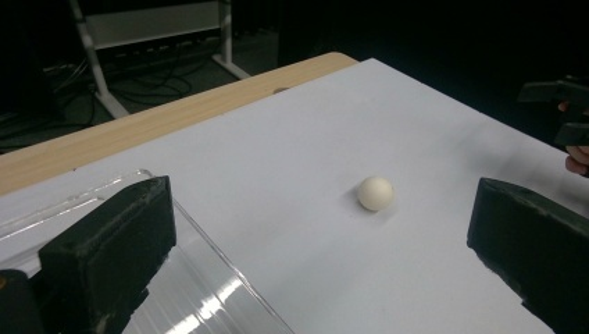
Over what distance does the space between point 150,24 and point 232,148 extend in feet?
5.091

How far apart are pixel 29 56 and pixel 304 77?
107.4 centimetres

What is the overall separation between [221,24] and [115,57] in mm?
695

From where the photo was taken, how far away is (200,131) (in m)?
0.426

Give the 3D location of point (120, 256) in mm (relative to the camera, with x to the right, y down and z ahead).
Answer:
(-36, 19, 62)

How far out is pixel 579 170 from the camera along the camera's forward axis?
0.386 m

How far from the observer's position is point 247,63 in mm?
2143

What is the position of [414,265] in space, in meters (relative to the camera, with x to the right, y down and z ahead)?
(0.127, 0.103, 0.318)

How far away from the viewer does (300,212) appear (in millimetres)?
348

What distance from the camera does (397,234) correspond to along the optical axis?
1.127 ft

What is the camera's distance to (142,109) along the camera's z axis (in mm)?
1593

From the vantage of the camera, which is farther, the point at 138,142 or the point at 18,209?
the point at 138,142

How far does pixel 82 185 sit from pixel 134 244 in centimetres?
33.6

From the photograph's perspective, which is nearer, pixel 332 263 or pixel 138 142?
pixel 332 263

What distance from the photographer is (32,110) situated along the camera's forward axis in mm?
1212

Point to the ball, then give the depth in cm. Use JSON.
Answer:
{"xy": [375, 192], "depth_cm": 33.8}

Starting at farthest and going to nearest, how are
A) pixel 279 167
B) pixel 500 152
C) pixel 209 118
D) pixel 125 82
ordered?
1. pixel 125 82
2. pixel 500 152
3. pixel 209 118
4. pixel 279 167

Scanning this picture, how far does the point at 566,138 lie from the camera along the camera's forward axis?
0.314 meters
